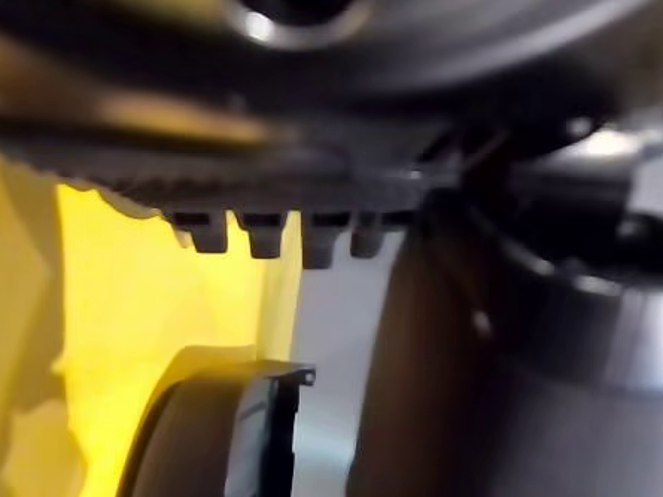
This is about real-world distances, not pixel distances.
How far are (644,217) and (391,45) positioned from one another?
39 mm

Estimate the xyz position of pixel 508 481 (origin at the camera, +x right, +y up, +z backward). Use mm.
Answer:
(20, -27, -50)

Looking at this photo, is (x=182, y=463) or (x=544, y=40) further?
(x=182, y=463)

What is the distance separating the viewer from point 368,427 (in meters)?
0.068

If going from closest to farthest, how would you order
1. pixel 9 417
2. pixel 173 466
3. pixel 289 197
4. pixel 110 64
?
pixel 110 64 < pixel 289 197 < pixel 9 417 < pixel 173 466

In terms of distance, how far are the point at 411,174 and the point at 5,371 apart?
10.4 cm

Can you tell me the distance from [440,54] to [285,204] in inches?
1.34

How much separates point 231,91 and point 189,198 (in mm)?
28

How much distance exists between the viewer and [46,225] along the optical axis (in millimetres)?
110

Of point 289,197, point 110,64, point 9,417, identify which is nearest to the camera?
point 110,64

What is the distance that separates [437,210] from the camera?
0.058 metres

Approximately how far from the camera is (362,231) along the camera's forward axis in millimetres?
101

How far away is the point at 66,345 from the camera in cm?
12.0

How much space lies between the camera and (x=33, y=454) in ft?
0.362

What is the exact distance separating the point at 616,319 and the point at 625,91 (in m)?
0.026

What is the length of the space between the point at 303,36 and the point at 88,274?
0.368ft

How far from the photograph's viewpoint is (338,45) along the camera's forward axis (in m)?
0.046

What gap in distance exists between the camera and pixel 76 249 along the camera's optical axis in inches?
4.81

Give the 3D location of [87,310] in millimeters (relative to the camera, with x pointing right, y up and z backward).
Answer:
(-74, -19, -129)

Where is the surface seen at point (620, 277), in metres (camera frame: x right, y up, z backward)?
(0.029, -0.003, -0.047)

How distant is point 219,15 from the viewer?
4.5cm

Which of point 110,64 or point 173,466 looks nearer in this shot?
point 110,64

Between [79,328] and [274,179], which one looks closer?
[274,179]
